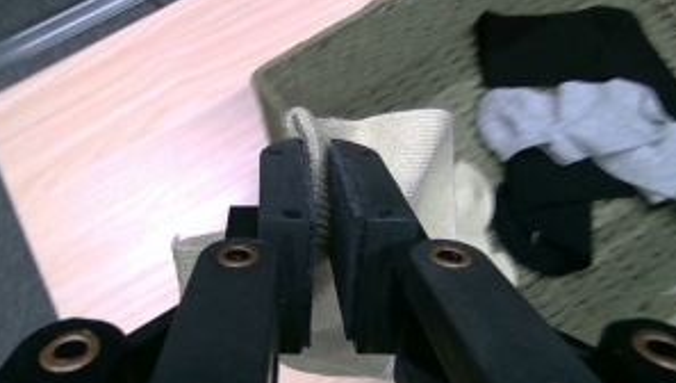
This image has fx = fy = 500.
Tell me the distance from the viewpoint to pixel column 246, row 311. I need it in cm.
~6.5cm

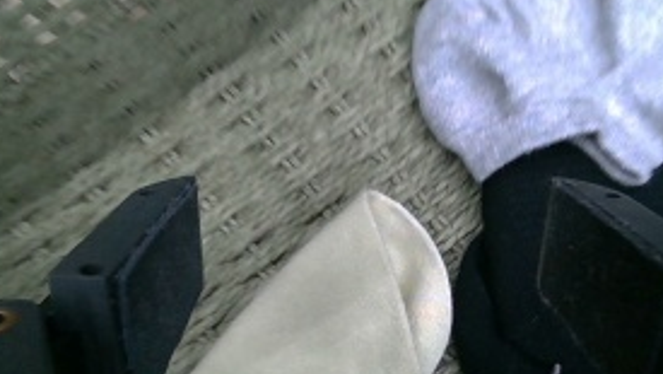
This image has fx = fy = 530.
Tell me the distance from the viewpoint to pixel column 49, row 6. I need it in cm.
~15.8cm

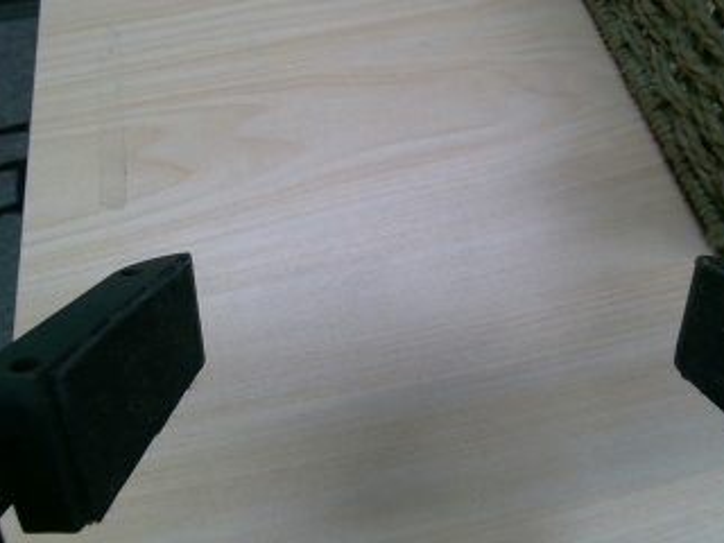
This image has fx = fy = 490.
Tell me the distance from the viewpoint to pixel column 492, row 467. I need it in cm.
~13.4cm

